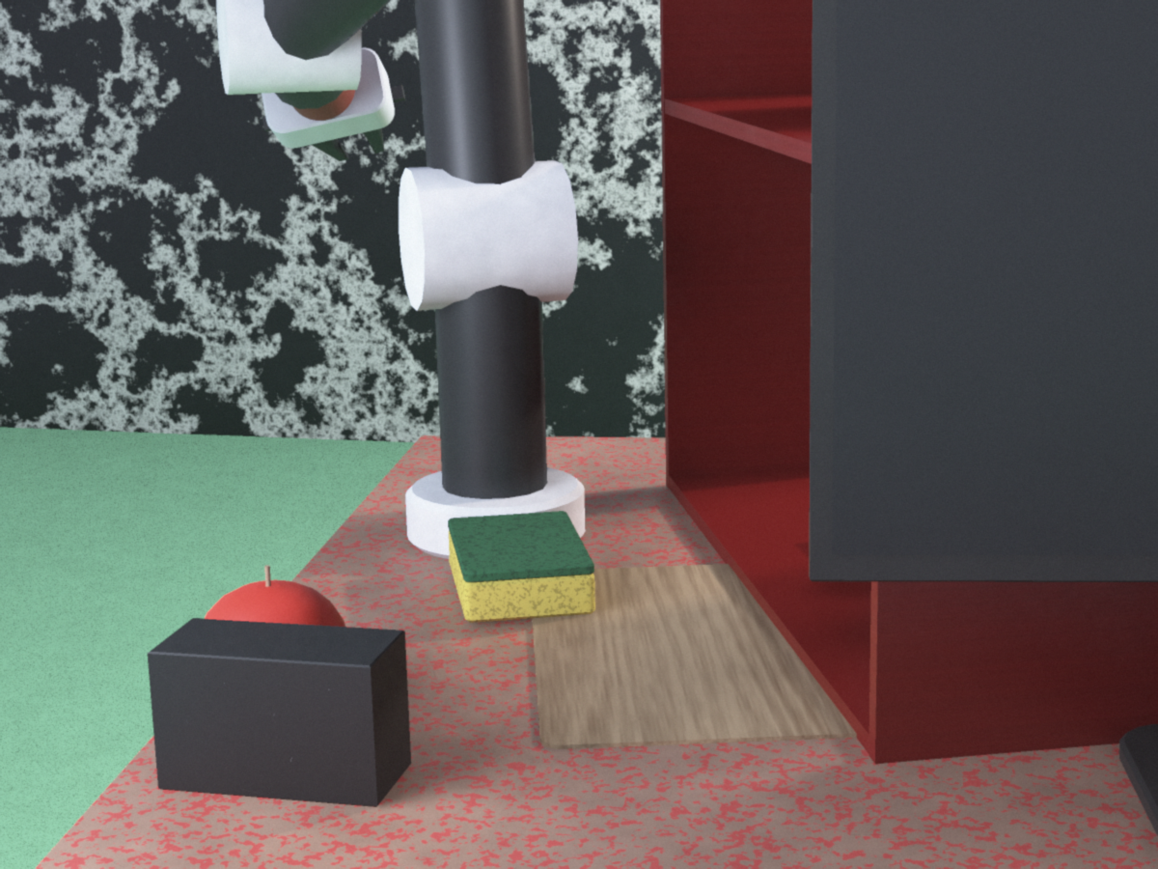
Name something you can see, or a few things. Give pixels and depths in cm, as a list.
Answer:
- box (281, 711): 82.5 cm

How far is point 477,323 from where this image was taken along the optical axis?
115.5 centimetres

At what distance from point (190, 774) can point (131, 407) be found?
3.852 meters

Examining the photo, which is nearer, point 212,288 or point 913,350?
point 913,350

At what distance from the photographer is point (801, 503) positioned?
124.7cm

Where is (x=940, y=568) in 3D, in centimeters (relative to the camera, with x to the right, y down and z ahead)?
(14.8, 5.5, 77.2)

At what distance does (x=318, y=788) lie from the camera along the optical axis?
2.721ft

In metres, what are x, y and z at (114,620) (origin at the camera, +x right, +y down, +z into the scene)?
(-0.798, 0.319, 3.228)

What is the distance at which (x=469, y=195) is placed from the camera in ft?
3.721

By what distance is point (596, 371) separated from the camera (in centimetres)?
427.5

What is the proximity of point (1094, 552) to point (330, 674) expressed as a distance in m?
0.326

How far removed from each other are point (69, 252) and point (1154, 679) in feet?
13.061

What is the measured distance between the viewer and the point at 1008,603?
85.0 centimetres

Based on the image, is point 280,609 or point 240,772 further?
point 280,609

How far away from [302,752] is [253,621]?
85 mm

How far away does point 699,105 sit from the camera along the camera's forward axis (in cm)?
118.6

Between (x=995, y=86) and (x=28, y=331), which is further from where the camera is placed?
(x=28, y=331)

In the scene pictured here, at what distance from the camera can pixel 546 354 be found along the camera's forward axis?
4.294 m
